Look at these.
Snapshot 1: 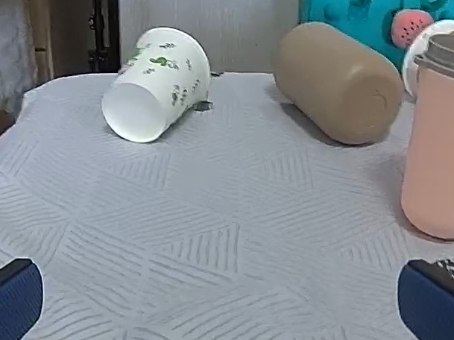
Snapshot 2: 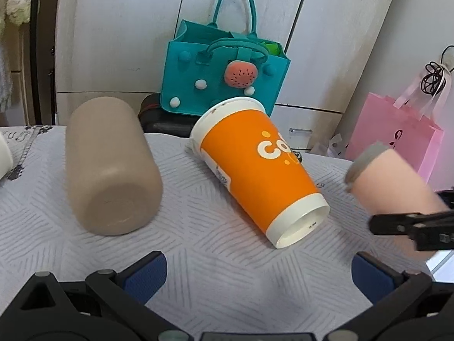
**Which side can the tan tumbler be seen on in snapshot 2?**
Left

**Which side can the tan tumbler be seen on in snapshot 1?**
Right

